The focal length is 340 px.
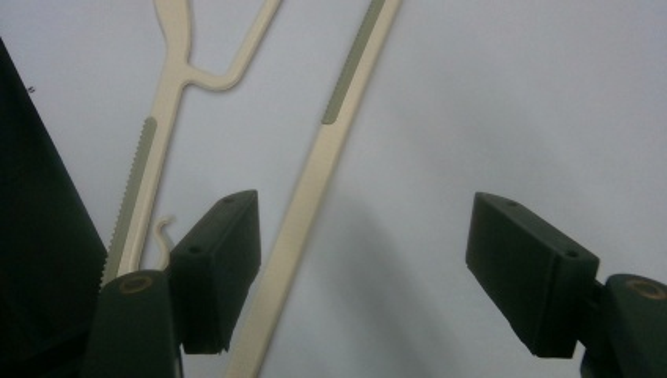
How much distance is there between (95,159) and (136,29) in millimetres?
67

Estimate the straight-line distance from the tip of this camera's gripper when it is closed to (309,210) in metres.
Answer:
0.041

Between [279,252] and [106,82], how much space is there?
11.3cm

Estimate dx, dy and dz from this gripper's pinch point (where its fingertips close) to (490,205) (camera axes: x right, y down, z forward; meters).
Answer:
(0.032, -0.002, -0.024)

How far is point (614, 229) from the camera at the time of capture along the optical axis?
0.156m

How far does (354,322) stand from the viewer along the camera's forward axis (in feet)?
0.464

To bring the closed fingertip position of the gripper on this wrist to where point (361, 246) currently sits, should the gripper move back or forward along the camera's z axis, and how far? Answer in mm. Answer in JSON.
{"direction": "forward", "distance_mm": 36}

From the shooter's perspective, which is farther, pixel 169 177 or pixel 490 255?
pixel 169 177

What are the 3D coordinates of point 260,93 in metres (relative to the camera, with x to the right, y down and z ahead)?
(-0.034, -0.044, 0.160)

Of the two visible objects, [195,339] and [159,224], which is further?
[159,224]

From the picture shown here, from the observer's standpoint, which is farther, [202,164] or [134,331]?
[202,164]

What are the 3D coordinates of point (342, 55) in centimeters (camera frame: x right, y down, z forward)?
(0.4, -6.5, 16.7)

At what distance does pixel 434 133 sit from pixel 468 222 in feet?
0.145

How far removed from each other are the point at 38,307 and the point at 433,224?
165mm

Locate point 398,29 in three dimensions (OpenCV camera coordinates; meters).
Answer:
(0.033, -0.080, 0.172)

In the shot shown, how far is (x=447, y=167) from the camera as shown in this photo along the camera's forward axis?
0.158 meters

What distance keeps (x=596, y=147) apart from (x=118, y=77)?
9.04 inches

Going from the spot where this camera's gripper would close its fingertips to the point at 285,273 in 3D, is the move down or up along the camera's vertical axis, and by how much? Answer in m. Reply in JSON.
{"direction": "down", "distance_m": 0.029}

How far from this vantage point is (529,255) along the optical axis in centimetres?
7.4

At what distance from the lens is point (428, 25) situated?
173 mm

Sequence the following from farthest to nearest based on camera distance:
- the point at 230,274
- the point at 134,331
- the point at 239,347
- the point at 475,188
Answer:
the point at 475,188 → the point at 239,347 → the point at 230,274 → the point at 134,331

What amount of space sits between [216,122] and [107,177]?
52 millimetres

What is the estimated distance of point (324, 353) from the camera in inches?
5.44

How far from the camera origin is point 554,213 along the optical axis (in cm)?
15.6

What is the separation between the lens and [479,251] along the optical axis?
0.093 metres

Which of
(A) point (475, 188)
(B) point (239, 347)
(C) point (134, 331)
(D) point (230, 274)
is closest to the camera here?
(C) point (134, 331)

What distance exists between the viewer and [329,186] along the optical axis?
153 millimetres
